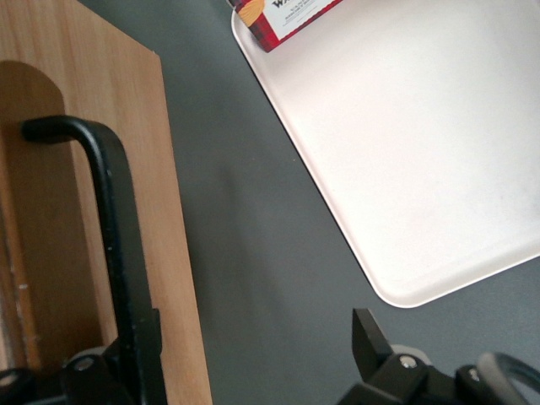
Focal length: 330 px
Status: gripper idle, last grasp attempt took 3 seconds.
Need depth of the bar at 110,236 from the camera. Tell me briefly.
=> Roughly 4.1 in.
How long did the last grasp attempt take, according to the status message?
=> The last grasp attempt took 3 seconds.
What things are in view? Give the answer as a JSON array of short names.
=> ["wooden object", "black handle", "white tray", "red box", "grey surface", "black gripper parts"]
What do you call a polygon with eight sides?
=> A polygon with eight sides is called an octagon.
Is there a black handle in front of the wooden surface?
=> Yes, a curved black handle is in front of the wooden surface.
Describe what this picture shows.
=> A wooden object with a black handle is on the left, a white tray with part of a red package at its corner is on the right, and black gripper parts show along the bottom, all over a grey surface.
